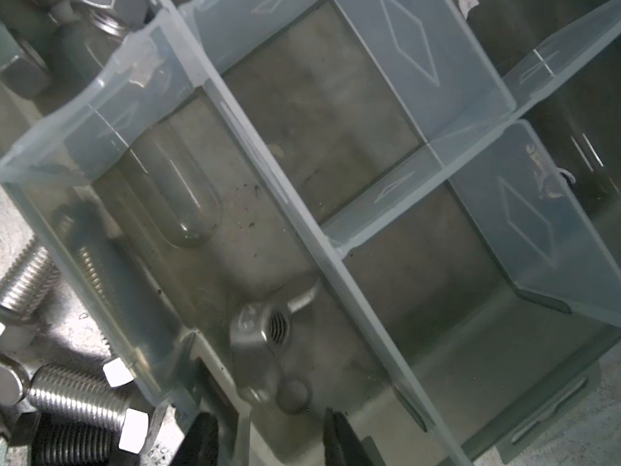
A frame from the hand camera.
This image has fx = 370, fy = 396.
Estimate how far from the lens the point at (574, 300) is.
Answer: about 0.141 m
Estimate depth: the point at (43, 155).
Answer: about 0.093 m
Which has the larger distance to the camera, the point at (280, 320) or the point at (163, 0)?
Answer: the point at (280, 320)
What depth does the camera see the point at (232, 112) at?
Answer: about 0.095 m
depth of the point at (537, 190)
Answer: about 0.123 m
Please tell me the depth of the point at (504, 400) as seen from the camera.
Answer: about 0.130 m
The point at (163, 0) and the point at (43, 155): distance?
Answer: about 0.050 m
